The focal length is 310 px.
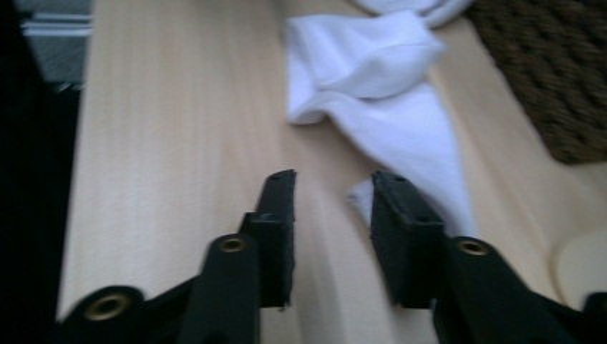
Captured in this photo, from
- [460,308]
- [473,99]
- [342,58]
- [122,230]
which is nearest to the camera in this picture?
[460,308]

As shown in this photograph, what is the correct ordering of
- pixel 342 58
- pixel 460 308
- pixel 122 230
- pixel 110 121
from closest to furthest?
pixel 460 308 → pixel 122 230 → pixel 110 121 → pixel 342 58

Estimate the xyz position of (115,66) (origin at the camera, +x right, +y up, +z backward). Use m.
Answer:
(-0.105, 0.059, -0.172)

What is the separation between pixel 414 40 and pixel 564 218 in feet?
0.43

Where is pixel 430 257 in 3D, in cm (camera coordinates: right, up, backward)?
(3.1, -2.1, -7.5)

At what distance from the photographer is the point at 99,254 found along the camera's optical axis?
4.99 inches

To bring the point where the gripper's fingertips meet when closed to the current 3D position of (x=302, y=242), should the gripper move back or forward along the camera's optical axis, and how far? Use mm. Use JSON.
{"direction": "forward", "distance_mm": 30}

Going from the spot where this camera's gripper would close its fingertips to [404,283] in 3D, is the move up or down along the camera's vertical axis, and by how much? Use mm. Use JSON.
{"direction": "down", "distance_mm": 21}

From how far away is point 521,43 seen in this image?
203 millimetres

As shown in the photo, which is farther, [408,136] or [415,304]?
[408,136]

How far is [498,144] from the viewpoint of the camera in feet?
0.62

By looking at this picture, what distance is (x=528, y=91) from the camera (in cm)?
20.1

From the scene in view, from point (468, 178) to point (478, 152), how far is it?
2.1 cm

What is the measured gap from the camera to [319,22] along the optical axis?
192 millimetres

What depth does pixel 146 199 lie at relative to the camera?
0.461 ft

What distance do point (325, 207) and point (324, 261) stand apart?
26mm

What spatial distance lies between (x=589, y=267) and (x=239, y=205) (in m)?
0.17

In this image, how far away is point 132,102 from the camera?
0.535ft

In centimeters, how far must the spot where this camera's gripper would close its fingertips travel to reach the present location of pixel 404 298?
4.5

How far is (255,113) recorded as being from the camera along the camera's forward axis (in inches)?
6.78

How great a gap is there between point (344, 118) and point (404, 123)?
0.04m

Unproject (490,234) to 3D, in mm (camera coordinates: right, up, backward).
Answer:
(97, -32, -160)

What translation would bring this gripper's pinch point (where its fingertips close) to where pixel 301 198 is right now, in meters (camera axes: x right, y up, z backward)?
(-0.010, -0.006, -0.041)

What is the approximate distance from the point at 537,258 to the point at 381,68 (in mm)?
127

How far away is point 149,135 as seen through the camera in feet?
0.51

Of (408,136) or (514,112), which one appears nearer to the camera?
(408,136)

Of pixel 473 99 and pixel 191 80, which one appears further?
pixel 473 99
